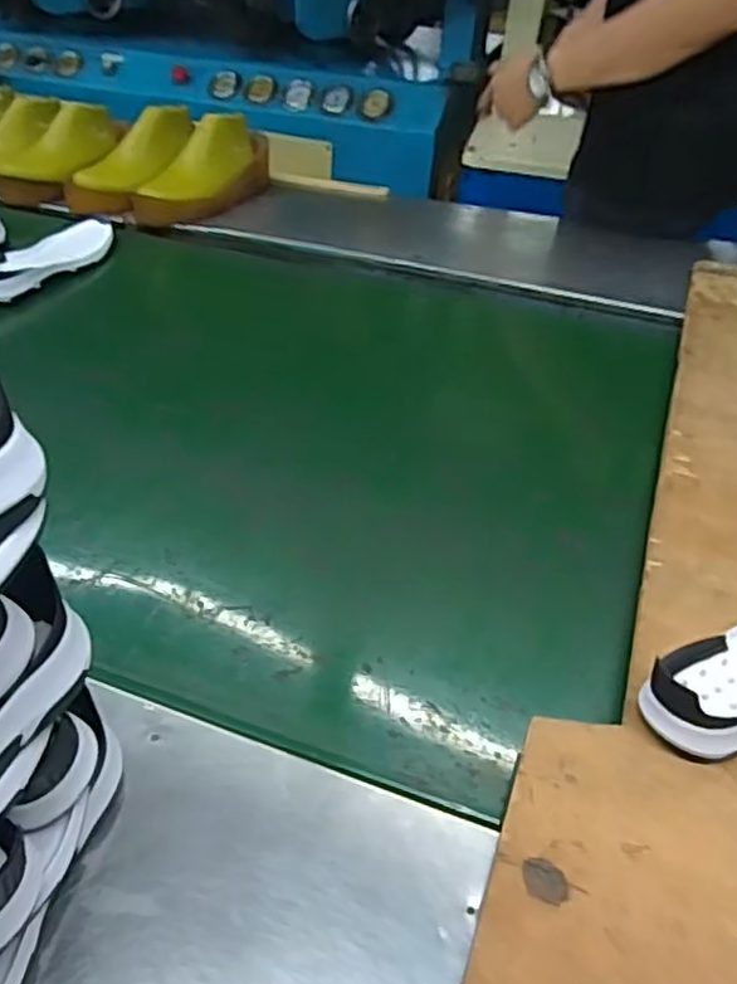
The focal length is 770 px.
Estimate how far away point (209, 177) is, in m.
1.185
